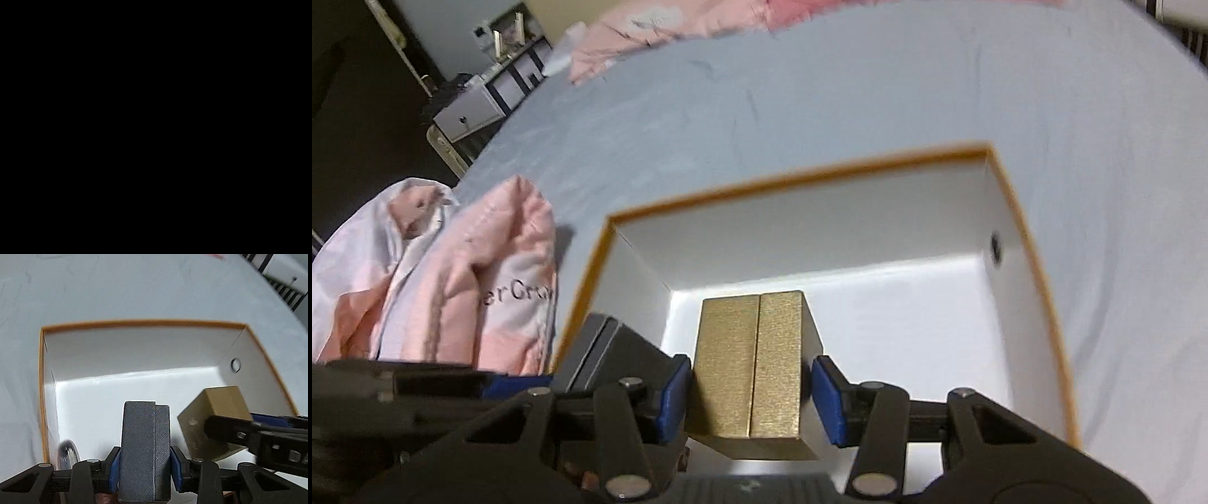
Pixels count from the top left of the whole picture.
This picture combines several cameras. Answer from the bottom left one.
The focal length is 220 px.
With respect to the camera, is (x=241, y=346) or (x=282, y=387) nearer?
(x=282, y=387)

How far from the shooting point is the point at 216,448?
6.49 inches

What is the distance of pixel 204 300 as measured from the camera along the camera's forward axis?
1.921 ft

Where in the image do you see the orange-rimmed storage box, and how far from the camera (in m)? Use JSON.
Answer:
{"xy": [145, 322], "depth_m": 0.272}

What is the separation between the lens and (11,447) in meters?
0.246

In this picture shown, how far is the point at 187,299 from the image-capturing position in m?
0.561

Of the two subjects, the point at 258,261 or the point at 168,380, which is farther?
the point at 258,261

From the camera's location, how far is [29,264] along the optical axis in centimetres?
50.7

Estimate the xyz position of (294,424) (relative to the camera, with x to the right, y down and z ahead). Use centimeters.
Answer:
(12.1, 3.6, 15.8)

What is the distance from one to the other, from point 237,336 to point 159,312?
0.211 m

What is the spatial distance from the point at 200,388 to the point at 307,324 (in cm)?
139.4

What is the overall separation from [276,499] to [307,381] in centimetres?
61.0

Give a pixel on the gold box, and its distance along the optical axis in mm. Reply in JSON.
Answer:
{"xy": [217, 411], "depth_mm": 169}

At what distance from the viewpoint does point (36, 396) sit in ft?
0.983

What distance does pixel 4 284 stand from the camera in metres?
0.432

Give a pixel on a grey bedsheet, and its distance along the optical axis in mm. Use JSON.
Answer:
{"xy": [116, 284], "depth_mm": 519}

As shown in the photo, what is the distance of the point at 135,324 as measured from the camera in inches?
10.62

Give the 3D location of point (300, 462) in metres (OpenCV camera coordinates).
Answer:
(0.075, 0.040, 0.087)

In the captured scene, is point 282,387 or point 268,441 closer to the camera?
point 268,441

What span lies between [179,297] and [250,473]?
0.543 metres

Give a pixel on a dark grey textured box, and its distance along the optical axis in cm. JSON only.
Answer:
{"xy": [144, 447], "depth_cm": 13.4}
